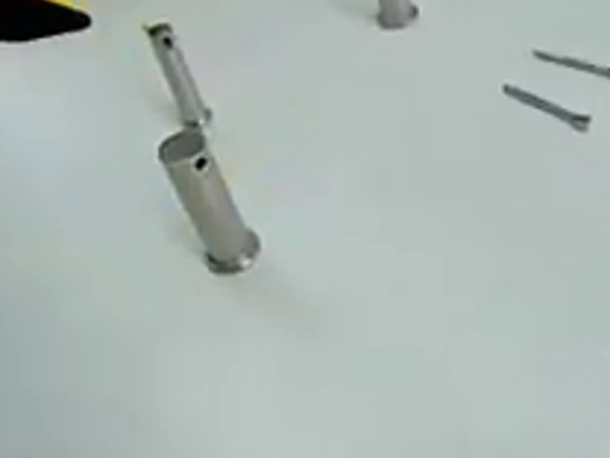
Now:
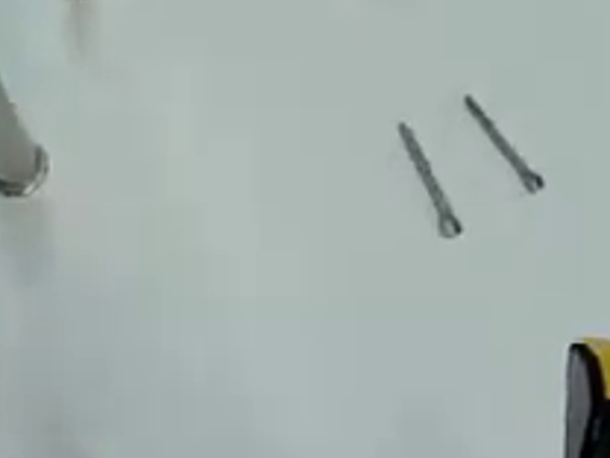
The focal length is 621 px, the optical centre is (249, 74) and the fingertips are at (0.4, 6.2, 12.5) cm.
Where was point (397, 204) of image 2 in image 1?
[534, 130]
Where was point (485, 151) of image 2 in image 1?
[570, 74]
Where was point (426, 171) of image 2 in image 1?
[540, 103]
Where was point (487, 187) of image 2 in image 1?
[587, 91]
